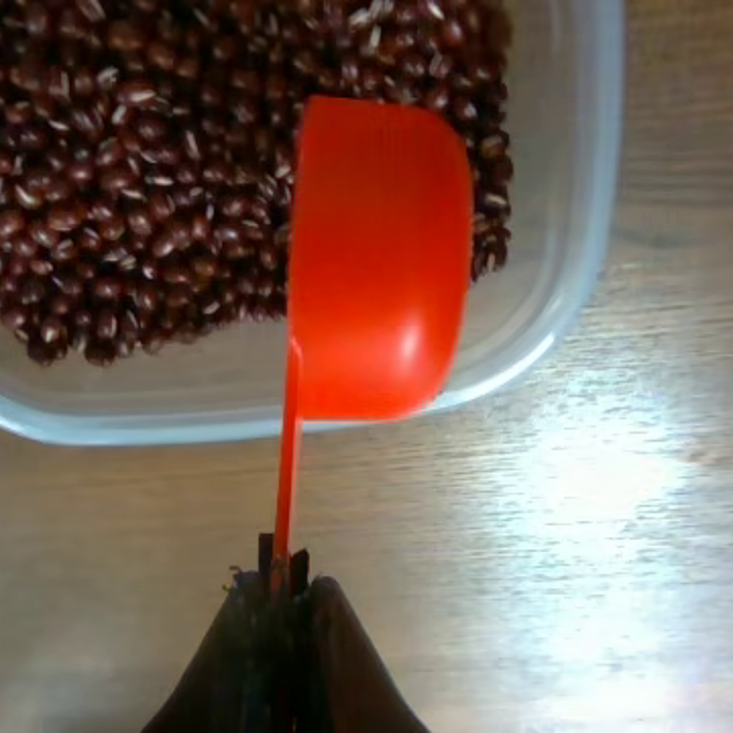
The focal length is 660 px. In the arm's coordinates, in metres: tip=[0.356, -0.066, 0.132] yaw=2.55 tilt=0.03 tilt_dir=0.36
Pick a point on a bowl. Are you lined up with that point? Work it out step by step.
Bowl: at (188, 396)
Spot straight below the gripper: (308, 284)
Gap right in the image ≈ -0.029 m
Gap up in the image ≈ -0.006 m
Image right, in the arm's axes = (cos(yaw), sin(yaw)) = (cos(2.55), sin(2.55)) = (-0.830, 0.558)
Image up, in the arm's axes = (-sin(yaw), cos(yaw)) = (-0.558, -0.830)
Move = gap right * image right + gap up * image up = -0.029 * (-0.830, 0.558) + (-0.006) * (-0.558, -0.830) = (0.027, -0.011) m
New position = tip + move = (0.356, -0.066) + (0.027, -0.011) = (0.383, -0.077) m
Distance to move = sqrt(0.027^2 + (-0.011)^2) = 0.029 m
Lined up (within 0.02 m)? 0.029 >= 0.02, so no
